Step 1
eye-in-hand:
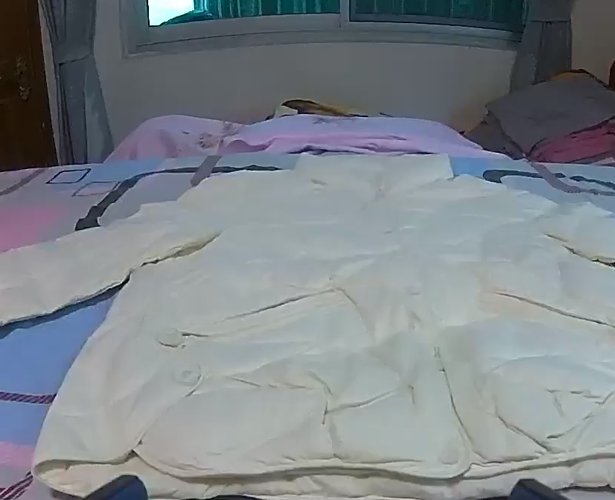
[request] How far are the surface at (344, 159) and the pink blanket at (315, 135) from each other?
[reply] 13.8 inches
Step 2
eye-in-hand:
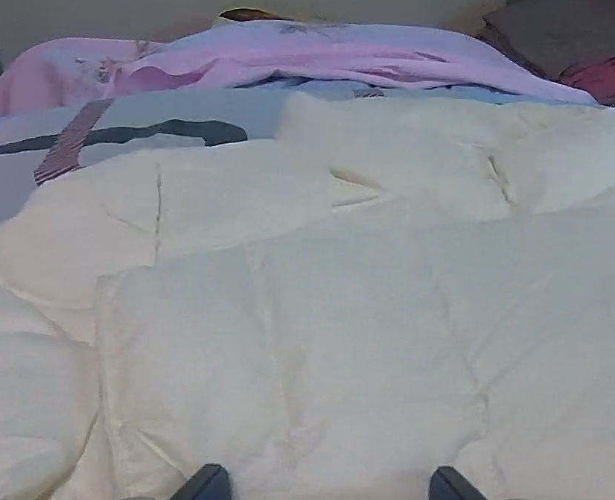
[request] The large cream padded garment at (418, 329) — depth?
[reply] 7.5 inches
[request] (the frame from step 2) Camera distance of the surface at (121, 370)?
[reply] 7.0 inches
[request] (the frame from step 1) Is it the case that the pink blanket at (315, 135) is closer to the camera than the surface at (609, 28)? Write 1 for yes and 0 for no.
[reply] 1
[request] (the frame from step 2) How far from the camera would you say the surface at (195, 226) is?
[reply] 10.2 inches
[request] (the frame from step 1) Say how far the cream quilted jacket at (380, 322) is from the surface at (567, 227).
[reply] 13.0 inches
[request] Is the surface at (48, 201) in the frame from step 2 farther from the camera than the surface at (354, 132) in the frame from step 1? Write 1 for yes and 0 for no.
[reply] 0
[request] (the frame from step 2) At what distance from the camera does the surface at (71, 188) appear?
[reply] 10.6 inches
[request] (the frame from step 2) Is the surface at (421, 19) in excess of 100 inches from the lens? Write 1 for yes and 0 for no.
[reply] 0
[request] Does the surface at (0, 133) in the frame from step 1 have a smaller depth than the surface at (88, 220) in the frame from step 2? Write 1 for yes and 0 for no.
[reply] 0
